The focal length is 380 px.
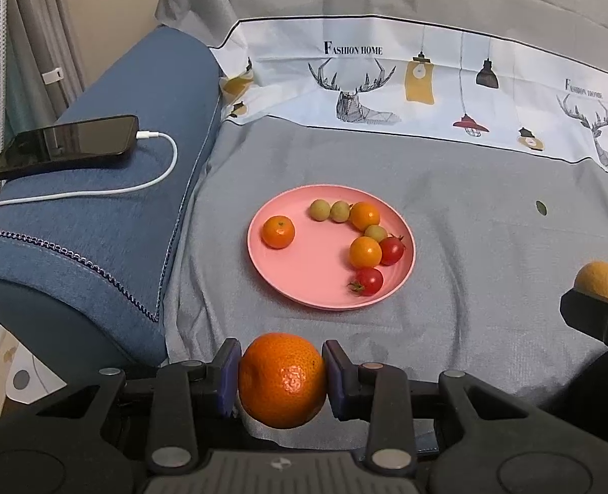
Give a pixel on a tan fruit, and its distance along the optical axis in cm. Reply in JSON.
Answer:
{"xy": [600, 281], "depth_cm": 13.3}

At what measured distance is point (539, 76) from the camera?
2.301 ft

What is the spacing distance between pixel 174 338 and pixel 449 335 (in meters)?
0.29

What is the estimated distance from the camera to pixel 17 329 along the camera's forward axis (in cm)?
27.6

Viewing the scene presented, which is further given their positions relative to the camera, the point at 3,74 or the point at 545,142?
the point at 545,142

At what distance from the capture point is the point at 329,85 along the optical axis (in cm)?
74.0

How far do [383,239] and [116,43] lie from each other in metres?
0.95

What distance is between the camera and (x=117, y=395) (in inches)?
3.16

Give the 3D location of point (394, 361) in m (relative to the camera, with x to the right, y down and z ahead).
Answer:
(0.093, 0.114, 0.360)

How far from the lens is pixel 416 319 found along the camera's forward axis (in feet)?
1.31

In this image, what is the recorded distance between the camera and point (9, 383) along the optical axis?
0.70m

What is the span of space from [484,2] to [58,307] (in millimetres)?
919

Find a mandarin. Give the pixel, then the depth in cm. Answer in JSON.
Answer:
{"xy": [282, 387], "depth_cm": 11.6}

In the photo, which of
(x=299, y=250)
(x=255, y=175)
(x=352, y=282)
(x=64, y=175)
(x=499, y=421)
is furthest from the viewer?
(x=255, y=175)

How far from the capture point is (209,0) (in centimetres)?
61.1

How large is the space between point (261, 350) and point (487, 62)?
2.810 ft

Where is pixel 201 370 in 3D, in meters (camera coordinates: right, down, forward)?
(-0.029, 0.036, 0.102)

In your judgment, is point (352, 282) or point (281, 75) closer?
point (352, 282)

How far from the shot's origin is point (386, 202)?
1.754ft
